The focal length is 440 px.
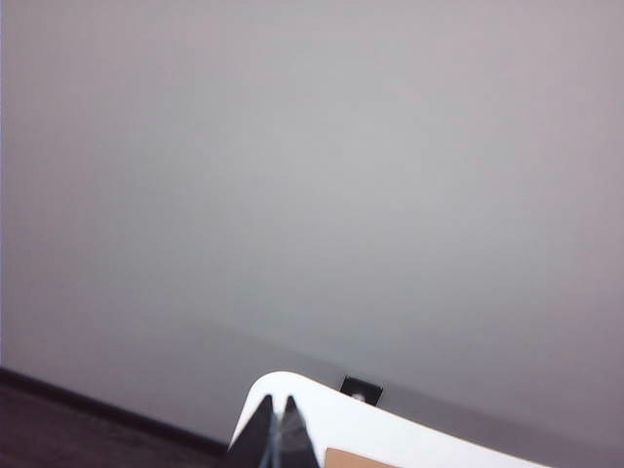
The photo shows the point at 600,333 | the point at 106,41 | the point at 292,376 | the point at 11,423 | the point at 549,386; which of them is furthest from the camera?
the point at 11,423

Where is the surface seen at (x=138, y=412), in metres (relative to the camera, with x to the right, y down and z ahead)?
(-0.469, 0.460, 1.151)

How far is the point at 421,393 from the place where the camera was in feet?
3.183

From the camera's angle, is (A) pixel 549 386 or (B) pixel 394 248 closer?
(B) pixel 394 248

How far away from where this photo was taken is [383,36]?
681mm

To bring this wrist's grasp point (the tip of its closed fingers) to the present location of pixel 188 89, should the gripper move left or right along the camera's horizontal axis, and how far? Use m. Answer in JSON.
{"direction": "left", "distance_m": 0.216}

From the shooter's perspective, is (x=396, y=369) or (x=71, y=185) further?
(x=396, y=369)

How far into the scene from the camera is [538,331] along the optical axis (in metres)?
0.859

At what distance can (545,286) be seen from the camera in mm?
816

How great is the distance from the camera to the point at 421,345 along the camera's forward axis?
91.5cm

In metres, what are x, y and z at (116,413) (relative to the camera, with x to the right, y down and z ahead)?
(-0.531, 0.466, 1.159)

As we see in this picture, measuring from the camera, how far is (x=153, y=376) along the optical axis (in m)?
1.083

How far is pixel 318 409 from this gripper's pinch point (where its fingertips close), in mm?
458

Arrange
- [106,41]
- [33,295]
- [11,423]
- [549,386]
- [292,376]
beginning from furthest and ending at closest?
[11,423] → [33,295] → [549,386] → [106,41] → [292,376]

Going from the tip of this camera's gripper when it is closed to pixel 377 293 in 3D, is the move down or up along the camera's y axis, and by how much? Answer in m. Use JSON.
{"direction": "down", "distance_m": 0.079}

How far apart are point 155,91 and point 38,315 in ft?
2.110

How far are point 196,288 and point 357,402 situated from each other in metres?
0.508

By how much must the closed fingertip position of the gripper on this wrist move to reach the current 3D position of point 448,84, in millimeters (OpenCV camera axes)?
(211, -274, 600)

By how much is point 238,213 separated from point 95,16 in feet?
1.313

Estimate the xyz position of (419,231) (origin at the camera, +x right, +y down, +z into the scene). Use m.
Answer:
(0.181, -0.007, 0.806)

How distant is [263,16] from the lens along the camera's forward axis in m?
0.693

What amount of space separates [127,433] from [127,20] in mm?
988

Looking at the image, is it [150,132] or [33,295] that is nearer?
[150,132]

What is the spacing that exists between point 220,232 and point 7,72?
1.545ft

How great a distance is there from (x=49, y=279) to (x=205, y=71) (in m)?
0.607

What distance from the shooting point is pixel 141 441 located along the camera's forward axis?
1.152 metres

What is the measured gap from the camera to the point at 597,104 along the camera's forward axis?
2.224 ft
